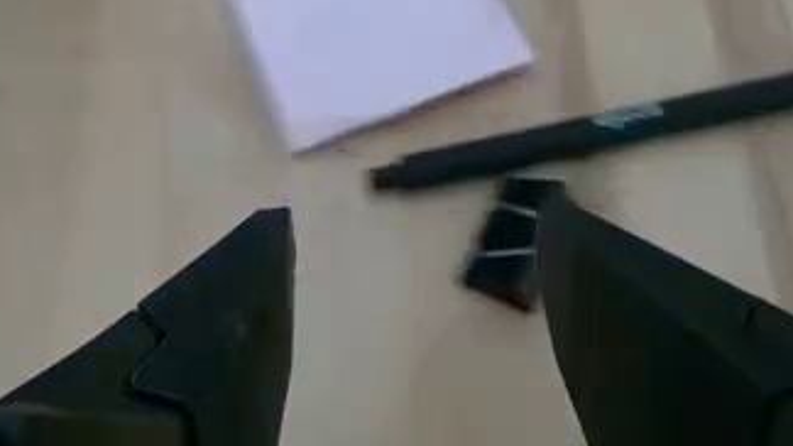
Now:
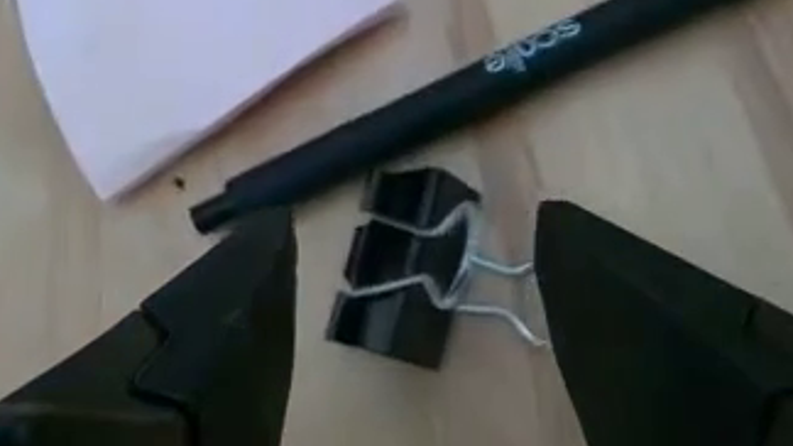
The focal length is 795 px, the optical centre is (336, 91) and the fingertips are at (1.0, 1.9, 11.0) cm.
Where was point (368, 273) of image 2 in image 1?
[492, 242]
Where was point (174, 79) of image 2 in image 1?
[355, 76]
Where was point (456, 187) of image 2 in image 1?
[564, 197]
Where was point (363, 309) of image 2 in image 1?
[490, 266]
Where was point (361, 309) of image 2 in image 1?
[488, 265]
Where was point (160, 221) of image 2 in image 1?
[331, 177]
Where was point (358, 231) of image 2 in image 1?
[487, 213]
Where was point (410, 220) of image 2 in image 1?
[534, 211]
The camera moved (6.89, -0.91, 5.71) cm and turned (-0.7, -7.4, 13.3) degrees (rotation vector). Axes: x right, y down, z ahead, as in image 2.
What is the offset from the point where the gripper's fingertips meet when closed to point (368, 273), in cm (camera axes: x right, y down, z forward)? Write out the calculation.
Same point in image 1: (492, 242)
Lens distortion: small
With the camera's turn undone = (492, 242) rotated by (0.7, 7.4, -13.3) degrees = (632, 184)
Shift in x = 632 − 368 = 264 px
Pixels from centre = 632 − 336 = 296 px
Depth = (focal length × move right − pixels from centre × move ahead) / shift = (795 × 6.89 − 296 × 5.71) / 264 = (5477.55 − 1690.16) / 264 = 3787.39 / 264 = 14.3 cm
Right of the camera = (x − centre x) × depth / focal length = (368 − 336) × 14.3 / 795 = 0.6 cm
Down from the camera = (y − centre y) × depth / focal length = (273 − 91) × 14.3 / 795 = 3.3 cm
From the fingertips = (right, down, depth) − fingertips = (0.6, 3.3, 14.3) − (1.0, 1.9, 11.0) = (-0.4, 1.4, 3.3) cm
Between the fingers? no
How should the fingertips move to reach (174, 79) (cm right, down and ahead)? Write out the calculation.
Same point in image 1: (355, 76)
Lens distortion: small
With the camera's turn undone = (355, 76) rotated by (0.7, 7.4, -13.3) degrees = (453, 50)
Shift in x = 453 − 174 = 279 px
Pixels from centre = 453 − 336 = 117 px
Depth = (focal length × move right − pixels from centre × move ahead) / shift = (795 × 6.89 − 117 × 5.71) / 279 = (5477.55 − 668.07) / 279 = 4809.48 / 279 = 17.2 cm
Right of the camera = (x − centre x) × depth / focal length = (174 − 336) × 17.2 / 795 = -3.5 cm
Down from the camera = (y − centre y) × depth / focal length = (79 − 91) × 17.2 / 795 = -0.3 cm
From the fingertips = (right, down, depth) − fingertips = (-3.5, -0.3, 17.2) − (1.0, 1.9, 11.0) = (-4.5, -2.2, 6.2) cm
Between the fingers? no
